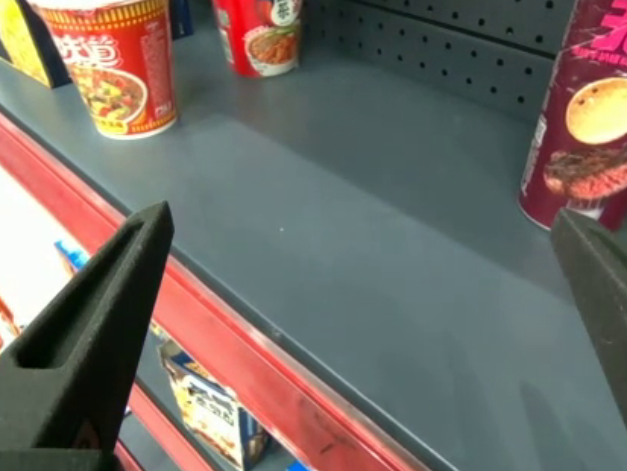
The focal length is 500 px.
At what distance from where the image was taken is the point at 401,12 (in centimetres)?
45.0

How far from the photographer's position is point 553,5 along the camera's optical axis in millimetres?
354

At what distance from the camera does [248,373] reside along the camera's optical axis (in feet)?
0.848

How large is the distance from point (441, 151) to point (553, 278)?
13.7 cm

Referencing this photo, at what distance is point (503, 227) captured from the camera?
310 mm

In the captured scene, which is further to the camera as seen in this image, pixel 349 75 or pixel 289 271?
pixel 349 75

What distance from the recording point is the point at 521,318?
0.258 meters

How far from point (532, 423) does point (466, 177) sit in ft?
0.605

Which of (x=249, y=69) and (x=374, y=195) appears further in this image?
(x=249, y=69)

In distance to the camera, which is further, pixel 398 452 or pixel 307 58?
pixel 307 58

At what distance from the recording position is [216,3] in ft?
1.426

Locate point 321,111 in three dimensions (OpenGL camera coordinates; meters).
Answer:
(0.007, 0.105, -0.421)

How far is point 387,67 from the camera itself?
0.482 metres

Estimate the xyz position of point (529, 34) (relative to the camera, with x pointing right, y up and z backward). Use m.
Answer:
(0.167, 0.156, -0.376)

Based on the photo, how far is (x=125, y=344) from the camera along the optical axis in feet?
0.314

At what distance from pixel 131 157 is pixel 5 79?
0.671 feet

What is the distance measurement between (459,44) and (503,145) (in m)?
0.104

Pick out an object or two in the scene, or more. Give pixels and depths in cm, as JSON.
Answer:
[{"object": "grey shelf", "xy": [348, 251], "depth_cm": 29.6}]
